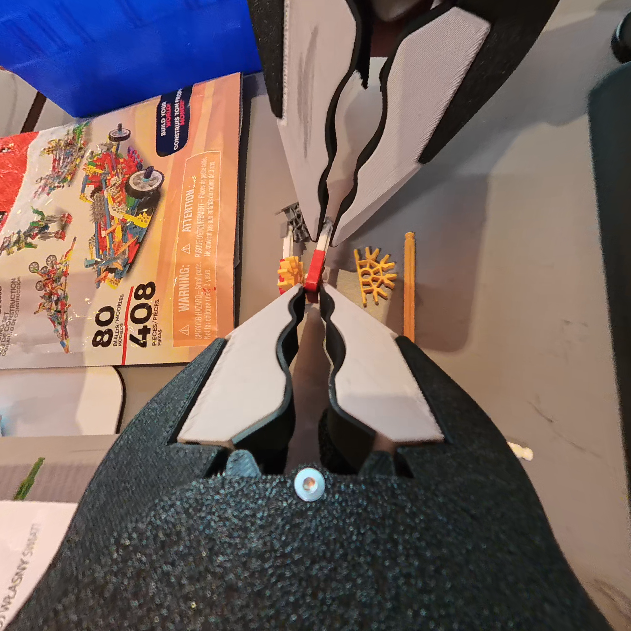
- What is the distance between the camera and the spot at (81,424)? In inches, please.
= 7.5
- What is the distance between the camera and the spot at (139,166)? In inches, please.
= 9.0
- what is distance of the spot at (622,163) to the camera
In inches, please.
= 5.8
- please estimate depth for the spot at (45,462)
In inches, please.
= 4.3
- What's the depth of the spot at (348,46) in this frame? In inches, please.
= 3.5
